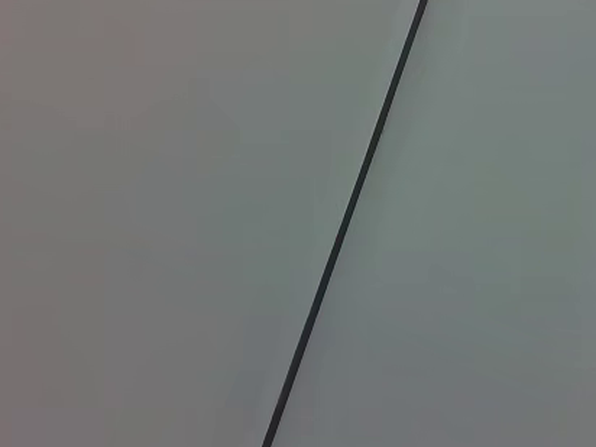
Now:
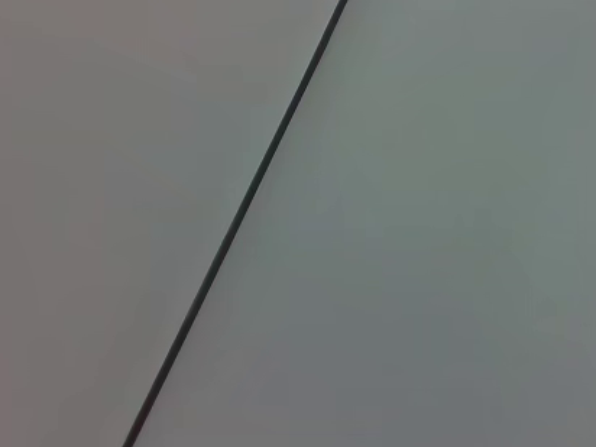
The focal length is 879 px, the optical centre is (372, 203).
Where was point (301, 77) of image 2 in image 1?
[363, 158]
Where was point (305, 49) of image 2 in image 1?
[365, 131]
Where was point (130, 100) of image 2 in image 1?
[211, 202]
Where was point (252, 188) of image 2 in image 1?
[328, 270]
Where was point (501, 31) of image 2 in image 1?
[550, 94]
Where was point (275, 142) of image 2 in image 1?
[345, 223]
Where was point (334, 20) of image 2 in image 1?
[389, 100]
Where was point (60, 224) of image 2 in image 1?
[158, 327]
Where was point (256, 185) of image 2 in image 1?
[332, 267]
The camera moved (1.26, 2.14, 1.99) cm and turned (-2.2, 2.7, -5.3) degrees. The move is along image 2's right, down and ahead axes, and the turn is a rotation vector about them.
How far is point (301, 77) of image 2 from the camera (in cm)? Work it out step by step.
Match in image 1: (363, 158)
Lens distortion: small
With the camera's turn undone = (363, 158) rotated by (2.2, -2.7, 5.3) degrees = (327, 121)
Parallax in y = 121 − 77 = 44 px
Pixels from centre = 121 − 203 = -82 px
Depth = (focal length × move down − pixels from centre × move ahead) / parallax = (879 × 2.14 − (-82) × 1.99) / 44 = (1881.06 − (-163.18)) / 44 = 2044.24 / 44 = 46.5 cm
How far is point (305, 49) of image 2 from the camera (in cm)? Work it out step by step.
Match in image 1: (365, 131)
Lens distortion: small
With the camera's turn undone = (365, 131) rotated by (2.2, -2.7, 5.3) degrees = (332, 95)
Parallax in y = 95 − 49 = 46 px
Pixels from centre = 95 − 203 = -108 px
Depth = (focal length × move down − pixels from centre × move ahead) / parallax = (879 × 2.14 − (-108) × 1.99) / 46 = (1881.06 − (-214.92)) / 46 = 2095.98 / 46 = 45.6 cm
